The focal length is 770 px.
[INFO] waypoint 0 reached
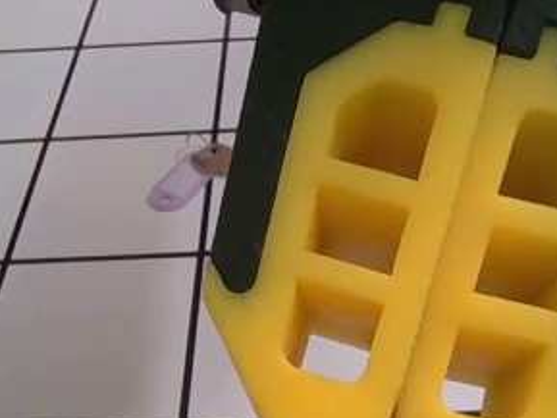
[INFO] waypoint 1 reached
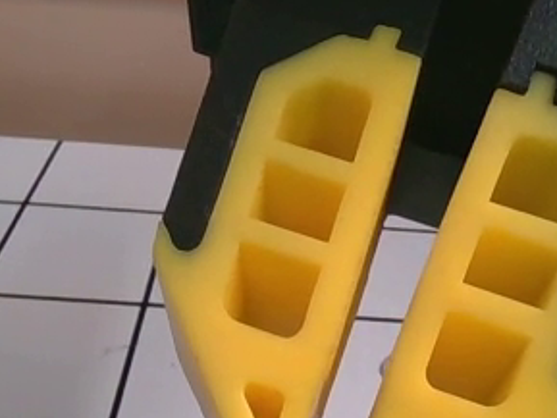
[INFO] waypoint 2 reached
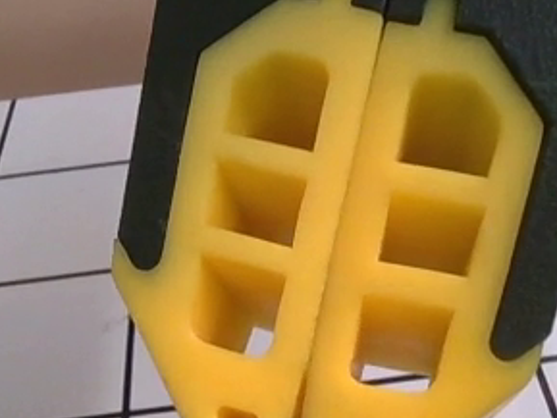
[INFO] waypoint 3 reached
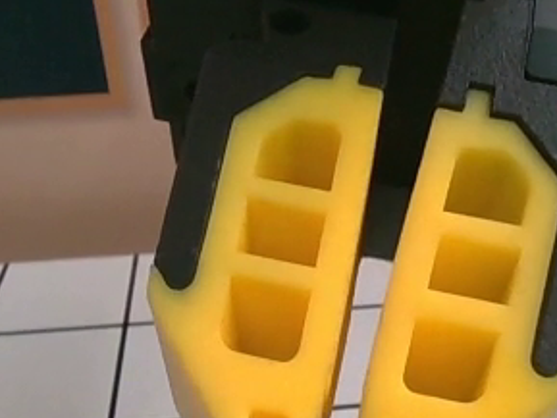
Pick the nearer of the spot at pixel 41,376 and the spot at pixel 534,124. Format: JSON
{"result": "spot at pixel 534,124"}

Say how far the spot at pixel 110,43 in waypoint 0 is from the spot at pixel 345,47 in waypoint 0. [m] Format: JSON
{"result_m": 0.478}

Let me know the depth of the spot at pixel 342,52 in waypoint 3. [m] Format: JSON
{"result_m": 0.114}

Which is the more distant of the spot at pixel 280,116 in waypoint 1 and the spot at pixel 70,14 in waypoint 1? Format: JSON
{"result": "spot at pixel 70,14 in waypoint 1"}

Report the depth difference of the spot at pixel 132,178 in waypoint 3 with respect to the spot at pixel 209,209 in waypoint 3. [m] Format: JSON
{"result_m": 0.536}

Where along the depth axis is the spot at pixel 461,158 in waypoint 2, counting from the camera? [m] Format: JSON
{"result_m": 0.096}

